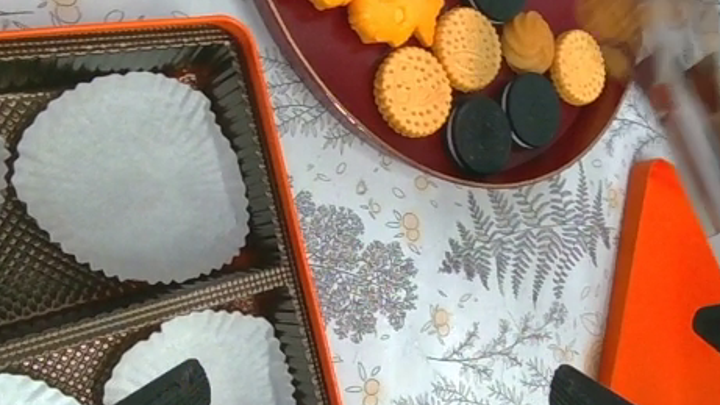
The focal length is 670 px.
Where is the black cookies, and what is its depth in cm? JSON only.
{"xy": [481, 135], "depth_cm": 39.4}
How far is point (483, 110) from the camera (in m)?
0.394
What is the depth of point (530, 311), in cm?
44.2
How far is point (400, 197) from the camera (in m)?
0.383
